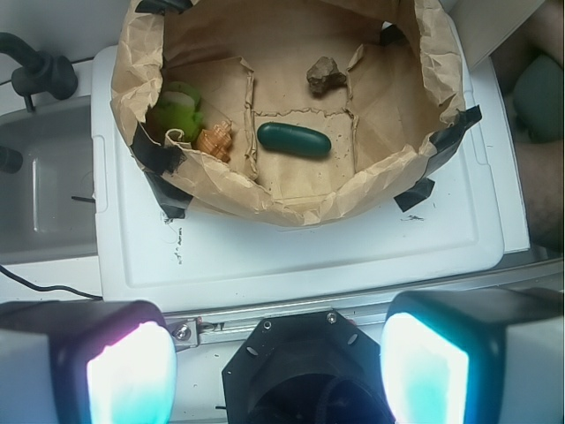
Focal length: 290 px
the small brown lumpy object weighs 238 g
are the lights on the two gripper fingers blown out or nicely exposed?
blown out
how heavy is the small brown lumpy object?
238 g
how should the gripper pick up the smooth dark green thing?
grip it across its narrow middle with gentle, even pressure so it doesn't roll or slip out.
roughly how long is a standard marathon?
about 42.2 km
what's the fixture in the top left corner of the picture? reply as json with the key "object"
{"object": "black faucet"}
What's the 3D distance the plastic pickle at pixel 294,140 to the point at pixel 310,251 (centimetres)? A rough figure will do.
11 cm
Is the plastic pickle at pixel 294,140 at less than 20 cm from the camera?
no
